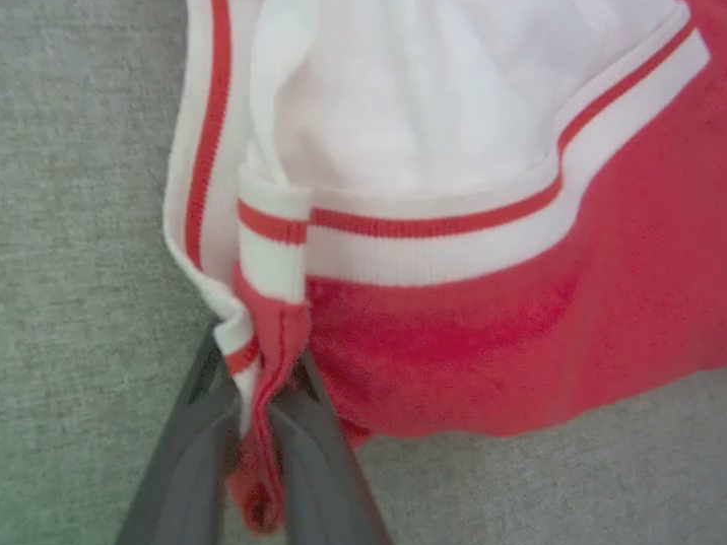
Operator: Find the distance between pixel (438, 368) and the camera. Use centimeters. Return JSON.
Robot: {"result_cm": 10.2}
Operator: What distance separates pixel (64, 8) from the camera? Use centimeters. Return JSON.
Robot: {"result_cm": 8.6}
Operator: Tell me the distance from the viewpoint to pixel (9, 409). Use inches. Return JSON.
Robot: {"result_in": 3.0}
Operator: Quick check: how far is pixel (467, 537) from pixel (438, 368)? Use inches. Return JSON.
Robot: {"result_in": 1.8}
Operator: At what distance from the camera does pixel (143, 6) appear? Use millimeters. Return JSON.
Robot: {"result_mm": 93}
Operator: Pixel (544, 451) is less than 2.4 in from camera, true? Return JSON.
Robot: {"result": false}
